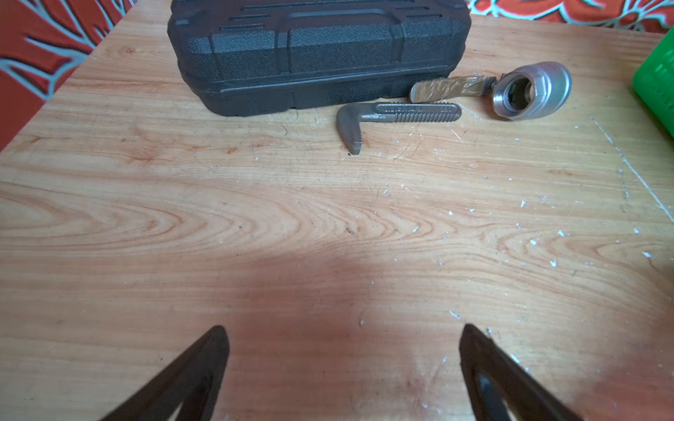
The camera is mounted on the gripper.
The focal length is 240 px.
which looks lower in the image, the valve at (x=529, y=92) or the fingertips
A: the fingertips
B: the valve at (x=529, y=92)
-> A: the fingertips
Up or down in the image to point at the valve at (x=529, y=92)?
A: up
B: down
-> A: up
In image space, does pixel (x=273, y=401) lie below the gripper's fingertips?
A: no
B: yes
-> B: yes
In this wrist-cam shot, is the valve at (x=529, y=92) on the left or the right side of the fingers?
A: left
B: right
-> B: right
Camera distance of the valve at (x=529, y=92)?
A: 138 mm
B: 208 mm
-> B: 208 mm
